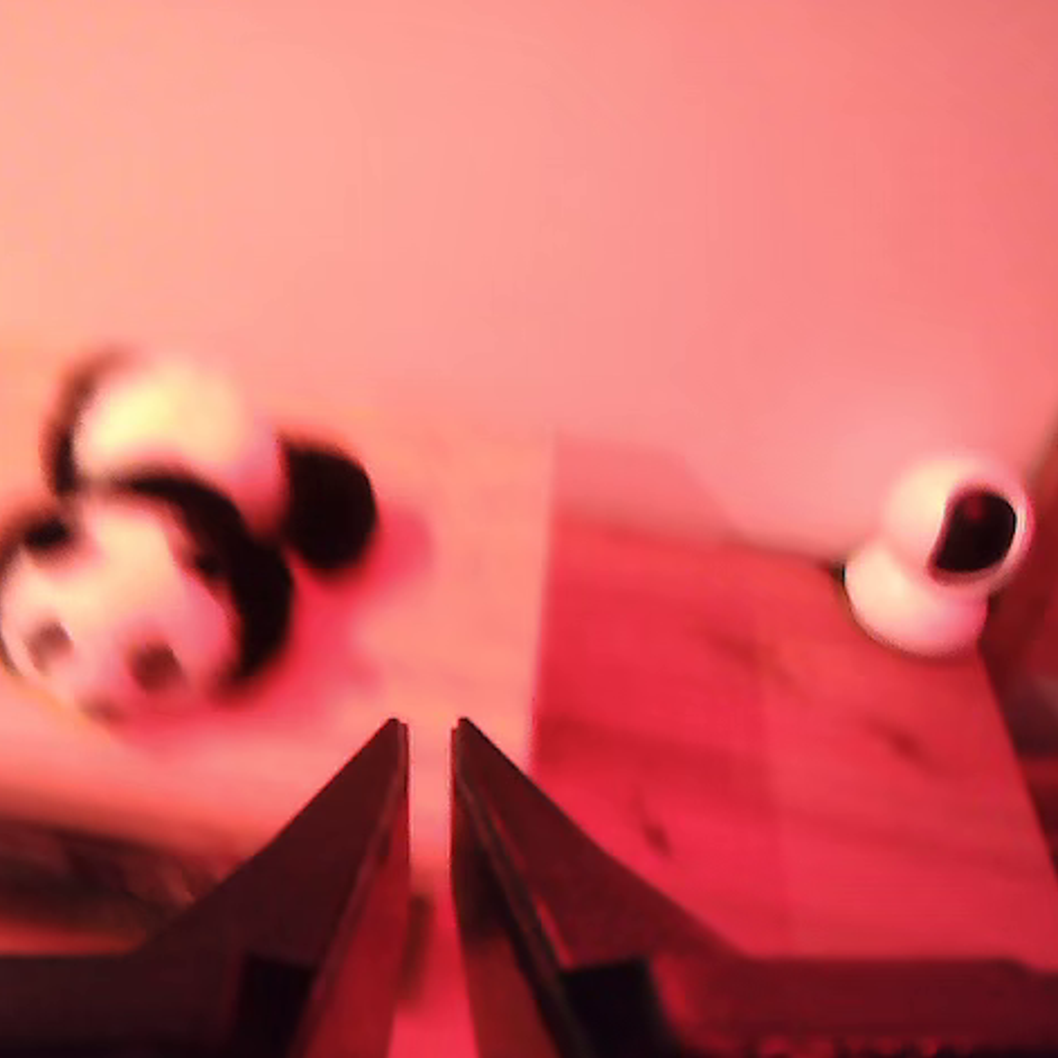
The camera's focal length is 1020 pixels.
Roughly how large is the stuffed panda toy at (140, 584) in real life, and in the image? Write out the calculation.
True size ≈ 13.5 cm
Endpoints: (63, 707), (251, 411)
Size in the image = √((251 - 63)² + (707 - 411)²) = 351 px
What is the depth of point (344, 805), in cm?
10.4
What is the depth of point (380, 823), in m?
0.101
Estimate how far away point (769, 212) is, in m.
0.589
